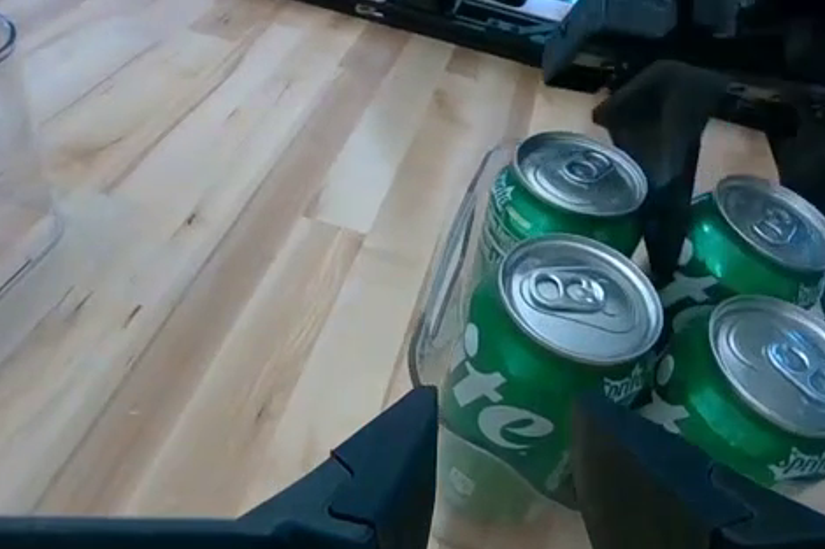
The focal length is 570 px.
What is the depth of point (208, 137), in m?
0.400
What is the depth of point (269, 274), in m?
0.331
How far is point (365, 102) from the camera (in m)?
0.466
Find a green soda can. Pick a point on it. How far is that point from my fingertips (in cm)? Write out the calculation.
Where the fingertips would meet: at (504, 416), depth ≈ 11.0 cm
Green soda can: at (573, 183), depth ≈ 22.0 cm
Ahead = object depth - fingertip depth = 22.0 - 11.0 = 11.0 cm
Right of the fingertips ≈ 3.7 cm
Down from the fingertips ≈ -7.1 cm
Total distance = sqrt(ahead^2 + right^2 + down^2) = sqrt(11.0^2 + 3.7^2 + (-7.1)^2) = 13.6 cm
